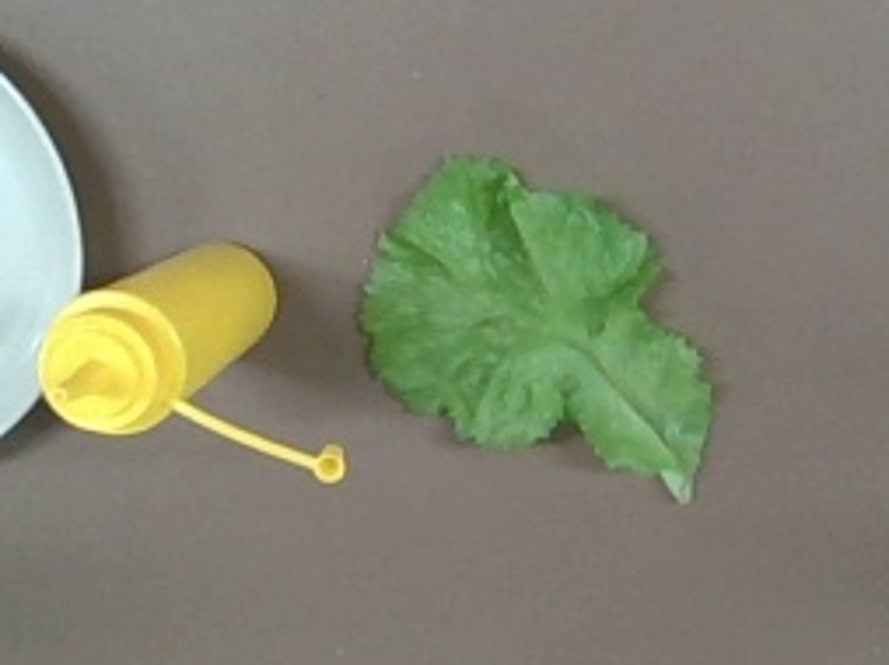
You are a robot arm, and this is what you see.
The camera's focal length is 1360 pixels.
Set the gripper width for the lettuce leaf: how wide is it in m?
0.141
